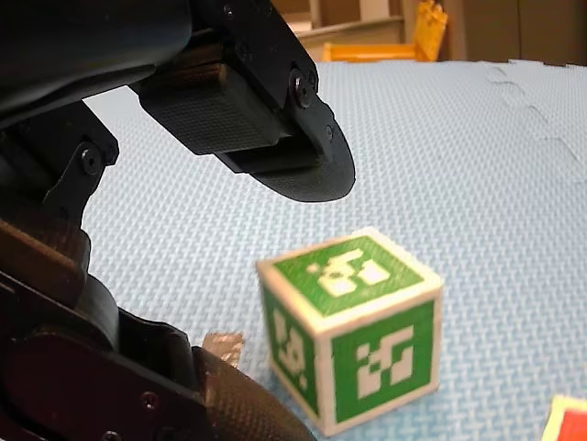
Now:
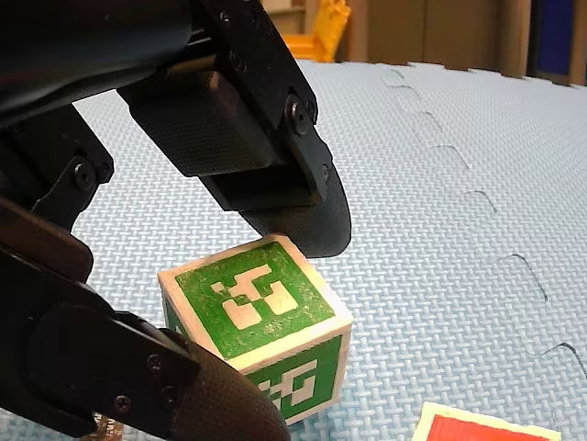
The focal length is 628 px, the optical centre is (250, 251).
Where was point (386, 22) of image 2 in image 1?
[483, 29]
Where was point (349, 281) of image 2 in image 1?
[466, 277]
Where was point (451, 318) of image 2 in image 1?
[570, 312]
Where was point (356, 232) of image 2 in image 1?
[470, 227]
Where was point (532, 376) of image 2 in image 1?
out of view
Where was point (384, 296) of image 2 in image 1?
[502, 291]
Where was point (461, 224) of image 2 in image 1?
[575, 215]
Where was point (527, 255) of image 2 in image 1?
out of view
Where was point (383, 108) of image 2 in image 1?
[489, 103]
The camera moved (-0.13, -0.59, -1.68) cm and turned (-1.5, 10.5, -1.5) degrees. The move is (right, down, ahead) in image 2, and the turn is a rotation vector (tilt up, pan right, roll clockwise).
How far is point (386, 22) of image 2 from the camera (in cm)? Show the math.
Same point in image 1: (483, 29)
Lens distortion: too large to triangulate
Depth ~ 208.1 cm
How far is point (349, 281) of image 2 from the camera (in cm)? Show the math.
Same point in image 1: (466, 277)
Lens distortion: too large to triangulate
Depth ~ 21.1 cm
